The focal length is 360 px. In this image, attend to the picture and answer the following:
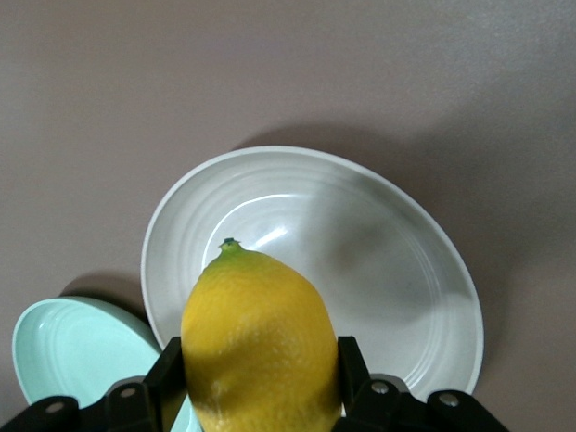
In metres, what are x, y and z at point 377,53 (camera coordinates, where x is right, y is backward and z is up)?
(0.042, -0.169, 0.077)

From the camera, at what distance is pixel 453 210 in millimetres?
177

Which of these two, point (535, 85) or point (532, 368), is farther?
point (532, 368)

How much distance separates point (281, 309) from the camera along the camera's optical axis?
0.13m

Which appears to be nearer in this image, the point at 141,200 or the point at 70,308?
the point at 141,200

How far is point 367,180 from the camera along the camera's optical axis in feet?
0.56

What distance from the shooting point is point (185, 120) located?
216 millimetres

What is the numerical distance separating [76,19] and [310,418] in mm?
258

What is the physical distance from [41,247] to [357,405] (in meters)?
0.31

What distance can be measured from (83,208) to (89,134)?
0.06m

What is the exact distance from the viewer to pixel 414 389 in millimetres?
196

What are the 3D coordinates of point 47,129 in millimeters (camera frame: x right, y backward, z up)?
(-175, -259, 63)

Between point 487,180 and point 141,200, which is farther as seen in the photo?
point 141,200

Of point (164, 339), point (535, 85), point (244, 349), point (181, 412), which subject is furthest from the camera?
point (181, 412)

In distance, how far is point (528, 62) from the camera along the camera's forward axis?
15.0 centimetres

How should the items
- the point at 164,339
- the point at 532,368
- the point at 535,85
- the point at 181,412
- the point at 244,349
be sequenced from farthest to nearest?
the point at 181,412
the point at 164,339
the point at 532,368
the point at 535,85
the point at 244,349

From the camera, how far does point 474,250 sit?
17.9cm

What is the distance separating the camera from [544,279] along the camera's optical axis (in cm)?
17.1

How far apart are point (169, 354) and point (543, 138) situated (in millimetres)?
180

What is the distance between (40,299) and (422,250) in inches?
13.19

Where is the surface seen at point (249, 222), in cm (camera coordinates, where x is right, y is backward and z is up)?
(-2.2, -20.8, -0.4)

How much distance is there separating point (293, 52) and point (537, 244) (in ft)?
0.49

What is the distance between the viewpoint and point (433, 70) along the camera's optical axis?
0.16m
